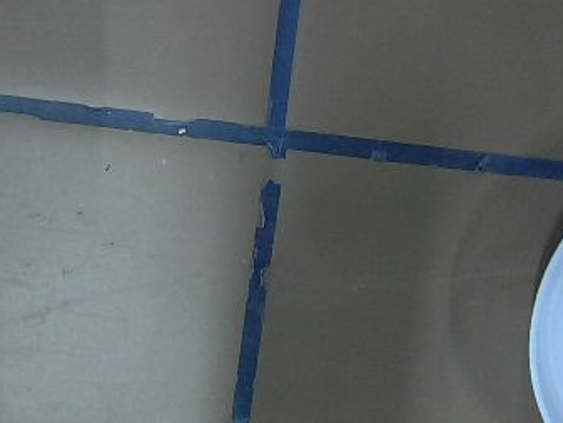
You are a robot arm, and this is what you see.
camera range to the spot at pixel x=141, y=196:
397 mm
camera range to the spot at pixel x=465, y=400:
424 mm
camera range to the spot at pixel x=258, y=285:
408 mm
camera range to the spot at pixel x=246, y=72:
390 mm
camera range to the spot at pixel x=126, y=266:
403 mm
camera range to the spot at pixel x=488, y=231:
409 mm
